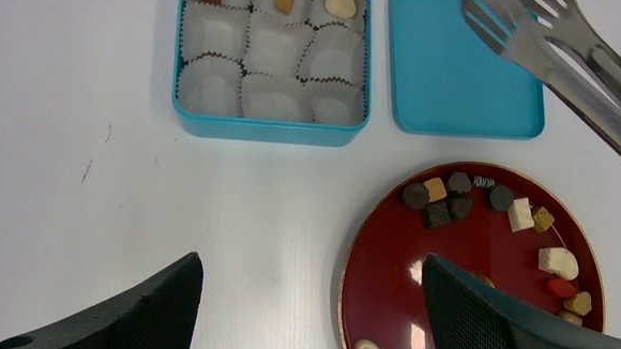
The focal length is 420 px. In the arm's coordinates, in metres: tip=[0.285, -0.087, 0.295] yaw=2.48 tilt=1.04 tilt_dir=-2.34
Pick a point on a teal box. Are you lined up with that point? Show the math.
Teal box: at (209, 125)
Where the gripper would land if it went straight down: (265, 274)
Offset right in the picture ≈ -0.056 m
Offset up in the picture ≈ 0.136 m
Picture right, in the arm's axes = (cos(yaw), sin(yaw)) = (cos(2.48), sin(2.48)) = (-0.789, 0.614)
Picture up, in the arm's axes = (-sin(yaw), cos(yaw)) = (-0.614, -0.789)
Move = offset right × picture right + offset up × picture up = -0.056 × (-0.789, 0.614) + 0.136 × (-0.614, -0.789) = (-0.039, -0.142) m
Target = tip + move = (0.285, -0.087) + (-0.039, -0.142) = (0.246, -0.229) m
Distance to move = √((-0.039)² + (-0.142)²) = 0.147 m
Lined up (within 0.02 m)? 0.147 ≥ 0.02, so no
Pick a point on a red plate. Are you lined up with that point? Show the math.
Red plate: at (382, 312)
Where the gripper would land if it went straight down: (265, 274)
Offset right in the picture ≈ 0.121 m
Offset up in the picture ≈ -0.039 m
Picture right, in the arm's axes = (cos(yaw), sin(yaw)) = (cos(2.48), sin(2.48)) = (-0.789, 0.614)
Picture up, in the arm's axes = (-sin(yaw), cos(yaw)) = (-0.614, -0.789)
Move = offset right × picture right + offset up × picture up = 0.121 × (-0.789, 0.614) + (-0.039) × (-0.614, -0.789) = (-0.072, 0.105) m
Target = tip + move = (0.285, -0.087) + (-0.072, 0.105) = (0.213, 0.018) m
Distance to move = √((-0.072)² + 0.105²) = 0.127 m
Lined up (within 0.02 m)? 0.127 ≥ 0.02, so no
